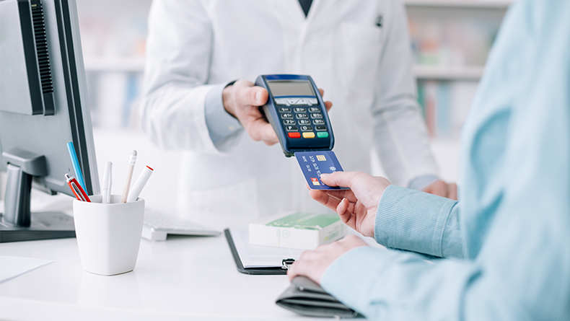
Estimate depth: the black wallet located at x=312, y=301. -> The depth is 712mm.
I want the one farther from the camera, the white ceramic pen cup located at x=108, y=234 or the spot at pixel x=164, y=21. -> The spot at pixel x=164, y=21, I'd say.
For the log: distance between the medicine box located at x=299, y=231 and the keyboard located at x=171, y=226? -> Approximately 200mm.
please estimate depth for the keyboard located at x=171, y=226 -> It's 983mm away.
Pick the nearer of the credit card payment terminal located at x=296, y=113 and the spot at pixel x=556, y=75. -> Should be the spot at pixel x=556, y=75.
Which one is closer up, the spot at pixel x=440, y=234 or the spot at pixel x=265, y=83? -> The spot at pixel x=440, y=234.
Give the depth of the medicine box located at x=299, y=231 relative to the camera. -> 903mm or so.
